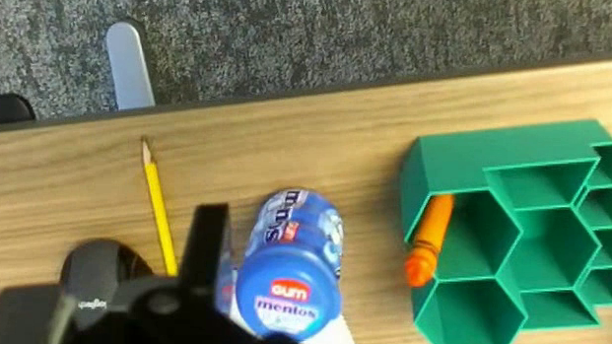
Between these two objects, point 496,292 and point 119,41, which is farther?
point 119,41

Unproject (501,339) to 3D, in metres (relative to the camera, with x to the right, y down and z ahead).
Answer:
(0.111, 0.095, 0.414)

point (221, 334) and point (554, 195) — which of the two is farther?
point (554, 195)

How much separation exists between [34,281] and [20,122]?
11.6cm

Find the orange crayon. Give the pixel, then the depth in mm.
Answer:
(429, 240), 377 mm

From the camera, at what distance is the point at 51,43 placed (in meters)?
1.246

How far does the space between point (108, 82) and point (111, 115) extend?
0.827 meters

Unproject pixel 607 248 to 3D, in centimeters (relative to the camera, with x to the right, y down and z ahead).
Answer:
(17.3, 4.4, 41.9)

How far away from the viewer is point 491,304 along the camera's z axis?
1.423ft

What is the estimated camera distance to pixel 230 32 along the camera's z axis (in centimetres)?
120.8

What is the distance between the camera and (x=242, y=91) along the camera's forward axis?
124.4 cm

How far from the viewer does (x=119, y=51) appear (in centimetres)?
121.2

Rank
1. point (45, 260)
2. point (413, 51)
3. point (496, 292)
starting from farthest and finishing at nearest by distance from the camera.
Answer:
point (413, 51)
point (45, 260)
point (496, 292)

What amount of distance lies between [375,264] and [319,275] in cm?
11.5

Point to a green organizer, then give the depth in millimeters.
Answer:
[508, 150], 414 millimeters

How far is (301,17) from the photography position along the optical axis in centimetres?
118.7

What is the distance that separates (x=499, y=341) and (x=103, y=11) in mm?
992

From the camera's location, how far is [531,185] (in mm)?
409

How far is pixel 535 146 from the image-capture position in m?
0.412
